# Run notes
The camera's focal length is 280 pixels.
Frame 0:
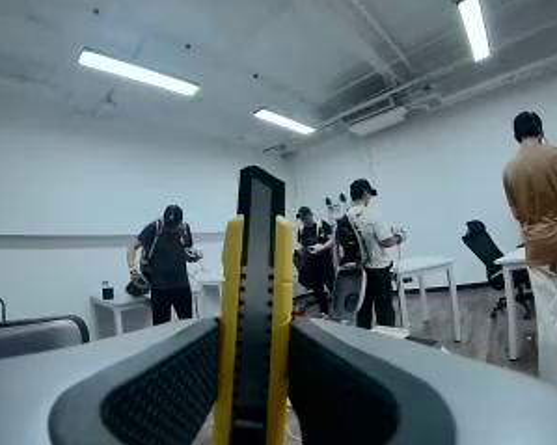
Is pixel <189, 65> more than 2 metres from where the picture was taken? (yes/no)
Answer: Yes
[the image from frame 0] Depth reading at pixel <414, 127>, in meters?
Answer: 3.85
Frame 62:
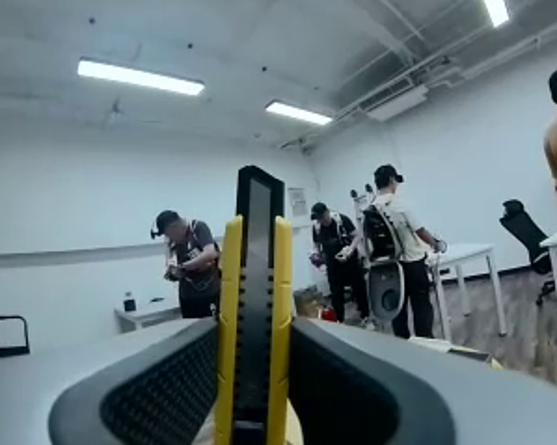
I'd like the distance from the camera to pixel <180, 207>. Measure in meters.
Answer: 3.44
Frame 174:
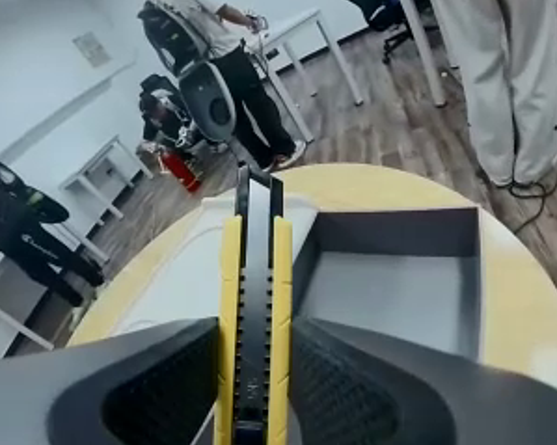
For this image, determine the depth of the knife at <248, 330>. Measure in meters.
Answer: 0.11
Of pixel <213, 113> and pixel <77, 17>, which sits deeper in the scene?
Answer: pixel <77, 17>
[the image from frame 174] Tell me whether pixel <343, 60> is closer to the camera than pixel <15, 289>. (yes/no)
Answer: Yes
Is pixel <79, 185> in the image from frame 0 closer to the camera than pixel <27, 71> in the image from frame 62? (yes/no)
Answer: No
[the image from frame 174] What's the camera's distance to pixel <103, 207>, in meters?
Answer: 2.99
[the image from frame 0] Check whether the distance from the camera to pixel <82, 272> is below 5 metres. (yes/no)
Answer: Yes
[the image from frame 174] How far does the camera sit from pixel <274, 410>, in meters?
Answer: 0.10
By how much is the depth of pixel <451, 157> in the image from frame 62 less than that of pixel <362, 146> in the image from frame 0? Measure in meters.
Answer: 1.00
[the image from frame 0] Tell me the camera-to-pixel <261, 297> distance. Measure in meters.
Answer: 0.12
